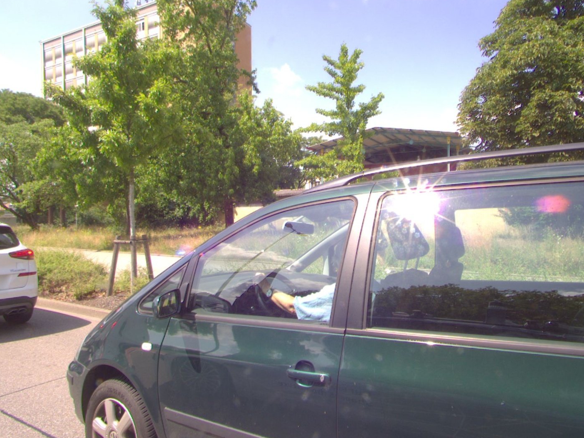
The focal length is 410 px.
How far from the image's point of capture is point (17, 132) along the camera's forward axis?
27824mm

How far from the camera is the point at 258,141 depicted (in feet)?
57.1

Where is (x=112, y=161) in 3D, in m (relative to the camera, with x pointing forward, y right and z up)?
(7.63, -3.27, 1.01)

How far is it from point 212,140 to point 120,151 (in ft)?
7.27

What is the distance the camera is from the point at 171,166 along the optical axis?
69.2 ft

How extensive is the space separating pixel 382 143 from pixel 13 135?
36.4 m

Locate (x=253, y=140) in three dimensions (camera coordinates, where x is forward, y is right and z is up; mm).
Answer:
(17487, -1612, 3206)

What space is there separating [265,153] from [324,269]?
19.9 meters

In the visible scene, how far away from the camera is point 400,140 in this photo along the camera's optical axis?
48.1m

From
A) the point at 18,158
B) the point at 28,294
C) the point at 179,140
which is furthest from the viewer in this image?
the point at 18,158

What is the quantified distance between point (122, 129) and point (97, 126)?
566mm

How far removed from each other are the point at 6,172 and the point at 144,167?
2469 centimetres

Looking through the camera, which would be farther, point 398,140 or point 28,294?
point 398,140

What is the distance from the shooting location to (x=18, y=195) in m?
30.9

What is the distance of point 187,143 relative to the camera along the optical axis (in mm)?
8677

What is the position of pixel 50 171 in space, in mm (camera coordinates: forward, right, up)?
(18071, -10372, 1952)

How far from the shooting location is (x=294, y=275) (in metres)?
3.43

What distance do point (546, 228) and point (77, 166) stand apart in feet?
67.5

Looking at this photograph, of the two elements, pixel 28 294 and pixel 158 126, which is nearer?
pixel 28 294

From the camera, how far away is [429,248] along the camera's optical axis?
151cm

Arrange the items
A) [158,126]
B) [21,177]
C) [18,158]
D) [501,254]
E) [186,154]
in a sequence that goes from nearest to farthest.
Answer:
[501,254]
[158,126]
[186,154]
[21,177]
[18,158]

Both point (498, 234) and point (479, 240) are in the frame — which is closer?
point (498, 234)

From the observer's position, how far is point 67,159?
1850cm
